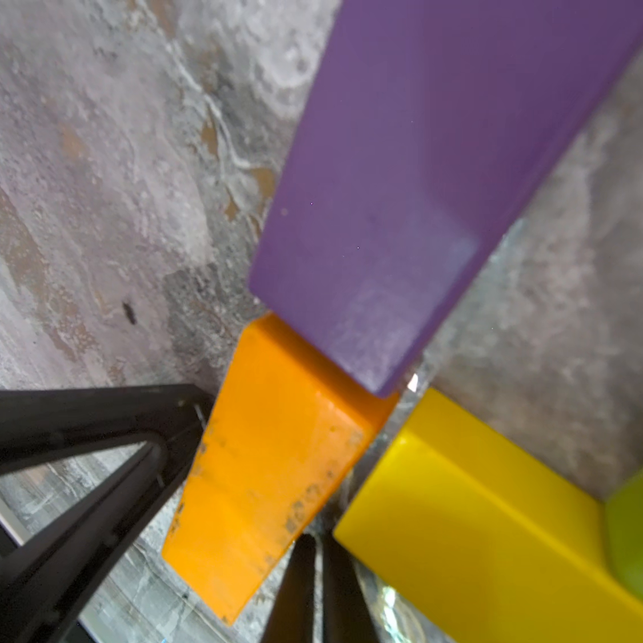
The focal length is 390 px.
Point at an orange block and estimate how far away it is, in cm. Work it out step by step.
Location: (270, 470)
Opposite edges: (202, 439), (317, 512)
Size in pixels = √((317 − 202)² + (512 − 439)²) = 136 px
True size ≈ 2.8 cm
Distance = focal length × true size ÷ size in pixels = 390 × 2.8 ÷ 136 = 8.0 cm
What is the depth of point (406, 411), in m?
0.073
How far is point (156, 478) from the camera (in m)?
0.091
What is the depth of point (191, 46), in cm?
7.0
